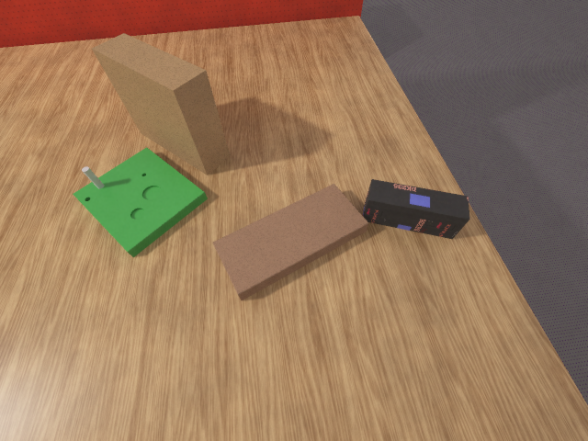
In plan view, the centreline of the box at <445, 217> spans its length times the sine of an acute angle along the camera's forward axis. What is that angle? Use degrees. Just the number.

15

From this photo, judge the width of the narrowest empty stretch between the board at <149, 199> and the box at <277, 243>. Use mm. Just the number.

70

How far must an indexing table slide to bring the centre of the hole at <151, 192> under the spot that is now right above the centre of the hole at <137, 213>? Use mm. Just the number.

35

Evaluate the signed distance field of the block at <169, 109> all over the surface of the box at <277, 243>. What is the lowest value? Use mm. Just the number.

122

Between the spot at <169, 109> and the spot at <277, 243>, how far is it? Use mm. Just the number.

206

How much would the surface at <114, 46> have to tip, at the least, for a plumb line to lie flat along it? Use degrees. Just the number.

90

